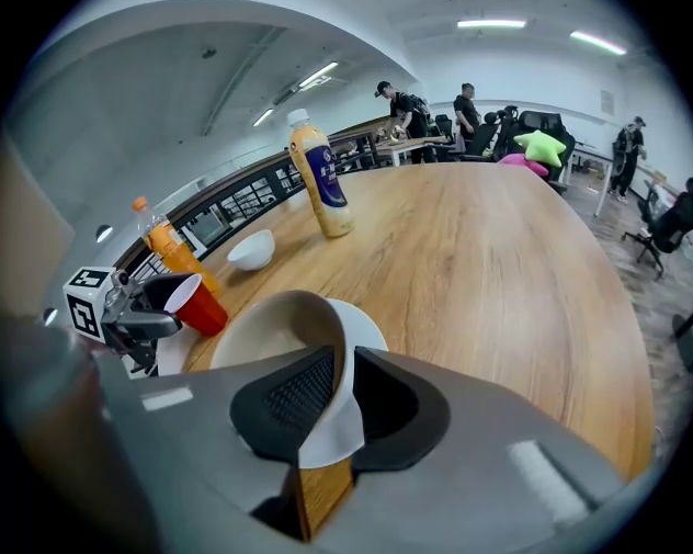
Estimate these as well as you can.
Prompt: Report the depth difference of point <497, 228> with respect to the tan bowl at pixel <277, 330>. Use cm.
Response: roughly 5.6 cm

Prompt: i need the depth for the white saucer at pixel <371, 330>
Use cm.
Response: roughly 14.6 cm

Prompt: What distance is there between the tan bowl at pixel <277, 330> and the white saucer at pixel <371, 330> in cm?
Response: roughly 8.4 cm

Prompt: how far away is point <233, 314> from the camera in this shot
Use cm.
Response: roughly 23.9 cm

